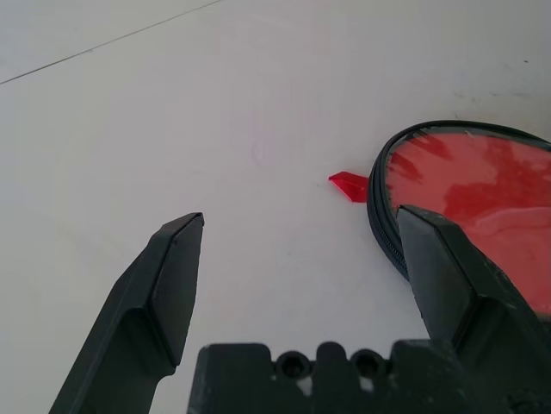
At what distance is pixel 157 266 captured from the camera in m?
0.09

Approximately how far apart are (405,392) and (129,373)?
58 millimetres

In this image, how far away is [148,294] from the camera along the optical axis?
0.08 meters

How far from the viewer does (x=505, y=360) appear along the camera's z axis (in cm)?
7.2

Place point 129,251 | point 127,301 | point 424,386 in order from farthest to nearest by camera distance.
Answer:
point 129,251 → point 127,301 → point 424,386

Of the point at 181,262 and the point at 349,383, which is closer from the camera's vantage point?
the point at 349,383

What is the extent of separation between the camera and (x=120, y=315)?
0.07 meters

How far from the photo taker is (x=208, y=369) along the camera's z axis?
0.06 meters

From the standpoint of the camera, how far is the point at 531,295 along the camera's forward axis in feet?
0.68

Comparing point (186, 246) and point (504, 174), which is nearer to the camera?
point (186, 246)

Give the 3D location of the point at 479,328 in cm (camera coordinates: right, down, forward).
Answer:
(4.8, 2.8, 7.9)

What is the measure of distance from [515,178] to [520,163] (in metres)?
0.02

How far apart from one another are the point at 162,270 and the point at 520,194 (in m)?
0.28

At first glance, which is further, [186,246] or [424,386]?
[186,246]

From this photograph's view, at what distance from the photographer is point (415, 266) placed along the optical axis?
106 millimetres

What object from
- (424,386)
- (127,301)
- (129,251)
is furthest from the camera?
(129,251)

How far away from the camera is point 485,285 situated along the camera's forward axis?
3.14 inches

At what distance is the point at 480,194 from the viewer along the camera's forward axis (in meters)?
0.26

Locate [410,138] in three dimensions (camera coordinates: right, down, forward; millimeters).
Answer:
(114, -60, 288)

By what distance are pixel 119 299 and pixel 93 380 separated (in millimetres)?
19

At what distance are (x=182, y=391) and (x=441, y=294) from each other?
0.13m

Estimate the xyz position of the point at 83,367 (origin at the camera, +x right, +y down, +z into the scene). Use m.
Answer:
(-0.037, 0.030, 0.064)
